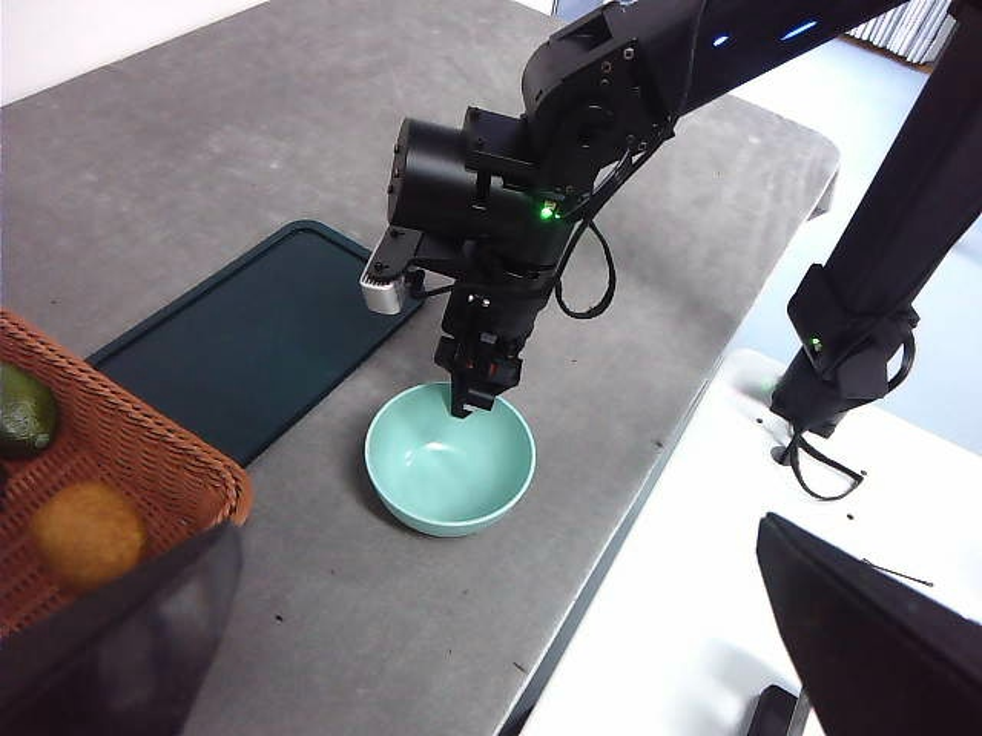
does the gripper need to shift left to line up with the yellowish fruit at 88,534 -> Yes
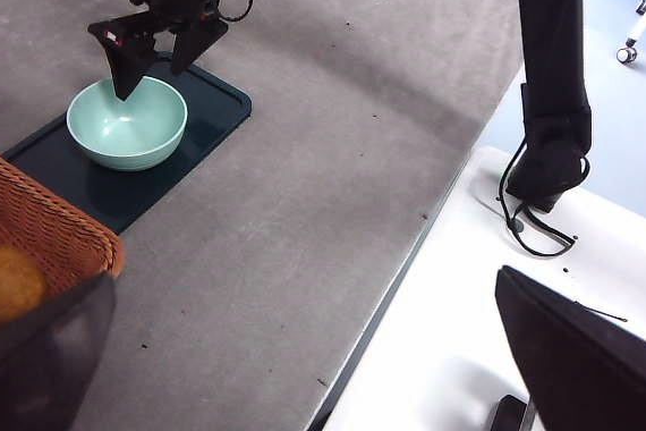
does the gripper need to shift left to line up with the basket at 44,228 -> Yes
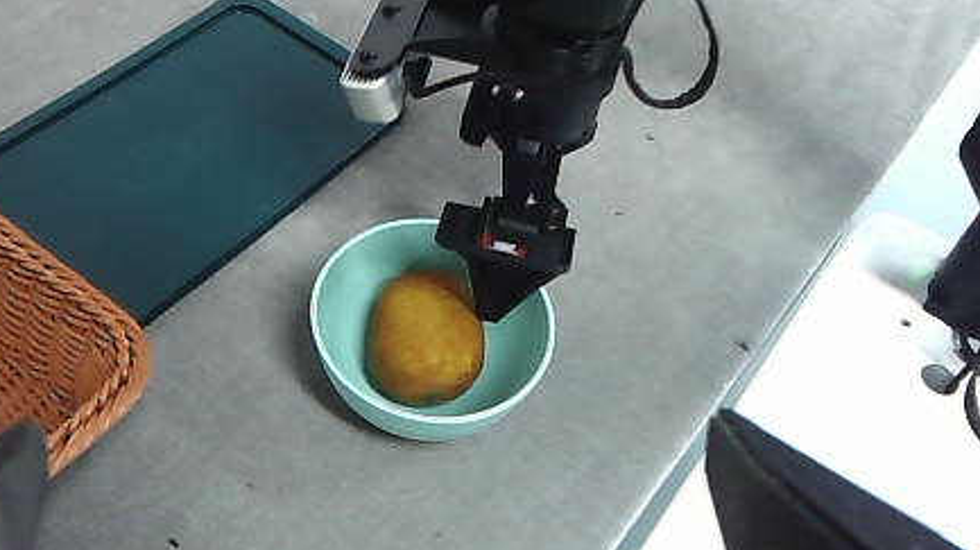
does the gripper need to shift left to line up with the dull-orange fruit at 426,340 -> No
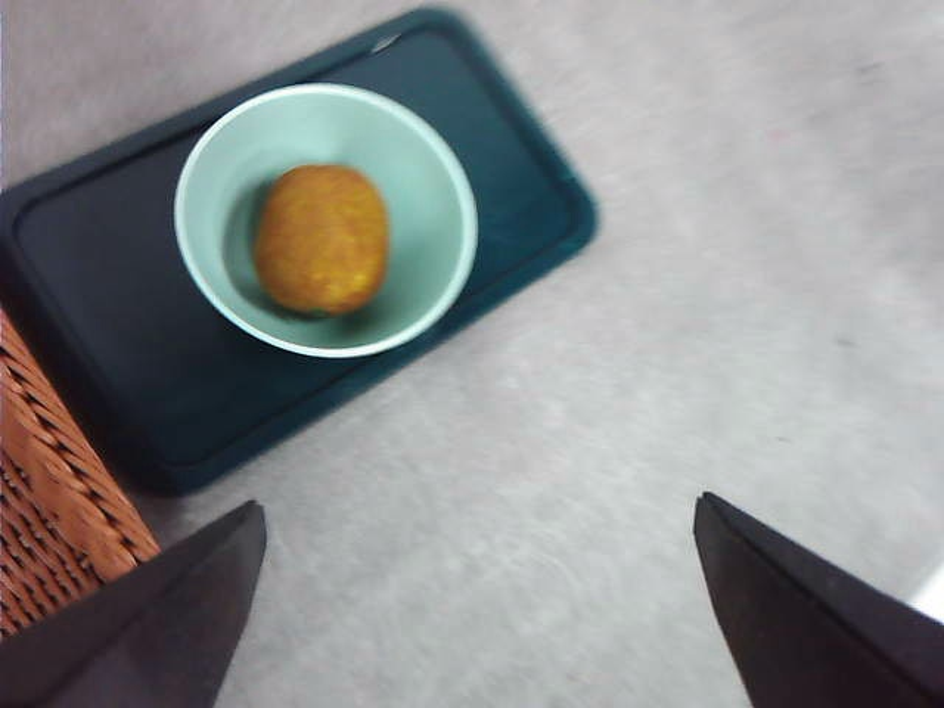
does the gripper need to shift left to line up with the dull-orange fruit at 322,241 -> Yes
